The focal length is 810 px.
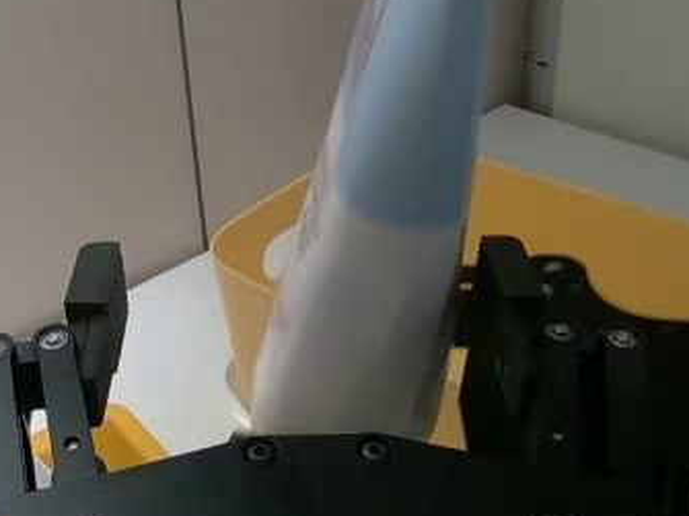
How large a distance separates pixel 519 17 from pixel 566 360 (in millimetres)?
864

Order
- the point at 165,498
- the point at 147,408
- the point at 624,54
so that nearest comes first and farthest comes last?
1. the point at 165,498
2. the point at 147,408
3. the point at 624,54

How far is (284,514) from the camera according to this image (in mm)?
121

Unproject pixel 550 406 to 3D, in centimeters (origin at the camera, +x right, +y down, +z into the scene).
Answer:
(3.6, 2.6, 15.1)

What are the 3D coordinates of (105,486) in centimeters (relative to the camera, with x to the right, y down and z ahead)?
(-3.7, 3.5, 12.5)

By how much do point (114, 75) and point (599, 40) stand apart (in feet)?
1.798

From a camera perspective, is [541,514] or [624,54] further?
[624,54]

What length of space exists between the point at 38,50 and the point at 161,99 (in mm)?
121

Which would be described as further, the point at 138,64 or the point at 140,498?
the point at 138,64

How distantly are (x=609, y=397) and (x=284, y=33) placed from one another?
59.4 centimetres

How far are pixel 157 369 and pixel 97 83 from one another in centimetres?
20.8

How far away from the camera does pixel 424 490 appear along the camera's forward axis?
0.420ft

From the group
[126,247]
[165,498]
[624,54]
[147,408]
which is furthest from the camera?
[624,54]

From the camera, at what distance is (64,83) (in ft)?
1.769

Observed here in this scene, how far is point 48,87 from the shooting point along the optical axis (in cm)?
53.0

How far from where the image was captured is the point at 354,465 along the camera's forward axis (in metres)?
0.131

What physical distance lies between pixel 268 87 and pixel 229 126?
0.171ft

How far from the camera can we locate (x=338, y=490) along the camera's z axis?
0.125 metres

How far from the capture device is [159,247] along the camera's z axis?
67.4 centimetres

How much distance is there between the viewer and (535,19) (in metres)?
0.935

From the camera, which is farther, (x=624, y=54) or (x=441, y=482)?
(x=624, y=54)

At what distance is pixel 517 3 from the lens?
3.061ft

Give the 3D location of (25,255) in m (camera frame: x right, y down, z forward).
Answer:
(-0.229, -0.001, 0.567)
